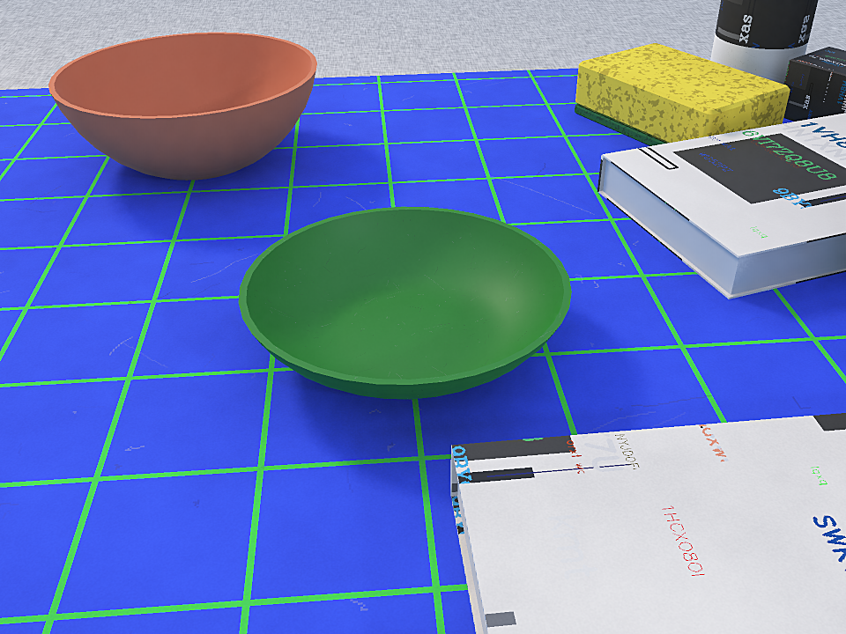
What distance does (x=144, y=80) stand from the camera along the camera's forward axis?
549 millimetres

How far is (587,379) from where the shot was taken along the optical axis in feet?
1.12

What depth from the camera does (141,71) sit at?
0.55m

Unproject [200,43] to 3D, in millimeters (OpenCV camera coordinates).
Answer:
(-144, -177, 558)

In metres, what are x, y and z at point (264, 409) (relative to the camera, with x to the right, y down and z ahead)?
(-0.060, 0.036, 0.330)

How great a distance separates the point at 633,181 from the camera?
1.471 ft

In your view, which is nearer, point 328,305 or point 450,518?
point 450,518

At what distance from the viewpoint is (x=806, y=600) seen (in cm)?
22.7

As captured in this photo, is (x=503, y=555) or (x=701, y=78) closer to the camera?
(x=503, y=555)

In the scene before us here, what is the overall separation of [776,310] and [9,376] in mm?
326

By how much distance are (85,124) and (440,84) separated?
0.27 metres

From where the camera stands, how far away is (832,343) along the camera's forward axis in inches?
14.20

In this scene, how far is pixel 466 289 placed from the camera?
1.272ft

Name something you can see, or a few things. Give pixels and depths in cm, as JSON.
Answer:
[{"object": "sponge", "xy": [674, 95], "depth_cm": 50.7}]

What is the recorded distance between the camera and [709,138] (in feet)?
1.59

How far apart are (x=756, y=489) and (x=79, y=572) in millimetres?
208

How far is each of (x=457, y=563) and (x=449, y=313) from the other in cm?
13.3
